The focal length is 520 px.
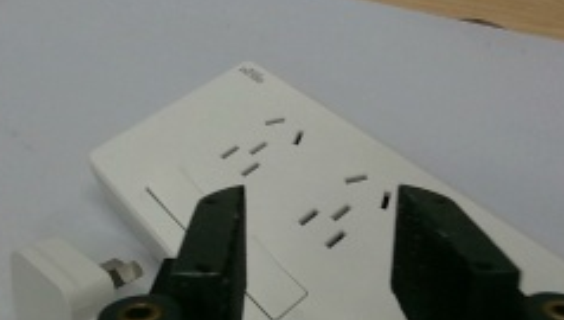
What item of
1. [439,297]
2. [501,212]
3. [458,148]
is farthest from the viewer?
[458,148]

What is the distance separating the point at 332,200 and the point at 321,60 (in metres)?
0.12

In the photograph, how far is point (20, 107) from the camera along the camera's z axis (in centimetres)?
26.9

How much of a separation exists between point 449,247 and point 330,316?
76mm

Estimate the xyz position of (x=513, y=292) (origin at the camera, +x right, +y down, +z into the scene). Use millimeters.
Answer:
(32, 18, 69)

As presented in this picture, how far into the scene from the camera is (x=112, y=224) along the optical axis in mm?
209

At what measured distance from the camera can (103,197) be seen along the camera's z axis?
0.721 feet

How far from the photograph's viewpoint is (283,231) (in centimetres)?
16.8

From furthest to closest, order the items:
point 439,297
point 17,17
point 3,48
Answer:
point 17,17 > point 3,48 > point 439,297

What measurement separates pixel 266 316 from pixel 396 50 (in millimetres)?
173

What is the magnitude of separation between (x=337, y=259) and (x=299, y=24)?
17.5cm

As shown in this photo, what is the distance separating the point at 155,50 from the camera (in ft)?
0.96

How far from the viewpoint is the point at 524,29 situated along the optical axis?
0.31 m

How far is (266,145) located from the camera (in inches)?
7.75

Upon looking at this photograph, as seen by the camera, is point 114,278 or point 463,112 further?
point 463,112

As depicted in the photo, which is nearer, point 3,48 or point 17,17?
point 3,48

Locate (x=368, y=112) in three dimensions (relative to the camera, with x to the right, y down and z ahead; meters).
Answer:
(0.040, -0.022, 0.242)

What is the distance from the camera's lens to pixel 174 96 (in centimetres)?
26.4

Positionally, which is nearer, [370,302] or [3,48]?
[370,302]

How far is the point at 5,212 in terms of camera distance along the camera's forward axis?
0.22 m

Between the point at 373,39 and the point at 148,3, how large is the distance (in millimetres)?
146

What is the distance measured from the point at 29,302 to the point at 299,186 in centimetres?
9.6

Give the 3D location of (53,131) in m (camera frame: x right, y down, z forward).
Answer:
(-0.113, -0.014, 0.254)
